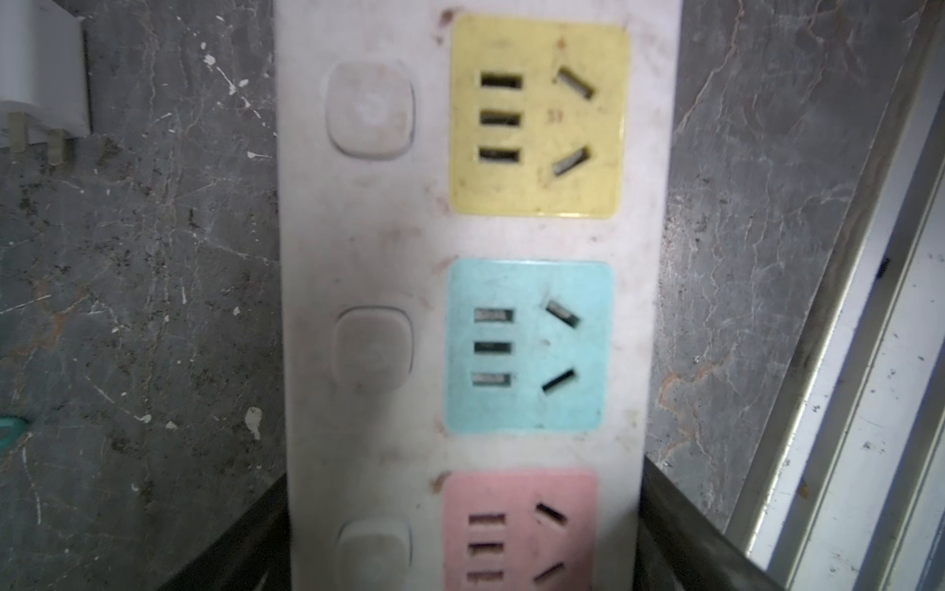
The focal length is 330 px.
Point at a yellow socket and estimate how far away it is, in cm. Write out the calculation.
Position in the image: (536, 118)
Endpoints: (449, 112), (624, 122)
Span in the image = sqrt((624 - 449)**2 + (122 - 112)**2) = 175 px
Real span ~ 3.0 cm
Distance = focal length * real span / span in the image = 330 * 3.0 / 175 = 5.7 cm
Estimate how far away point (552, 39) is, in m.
0.055
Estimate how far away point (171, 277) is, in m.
0.150
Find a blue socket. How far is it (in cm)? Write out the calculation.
Position in the image: (529, 347)
Endpoints: (526, 431), (530, 261)
Span in the image = sqrt((530 - 526)**2 + (431 - 261)**2) = 170 px
Real span ~ 2.8 cm
Distance = focal length * real span / span in the image = 330 * 2.8 / 170 = 5.4 cm
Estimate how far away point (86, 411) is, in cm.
15.0
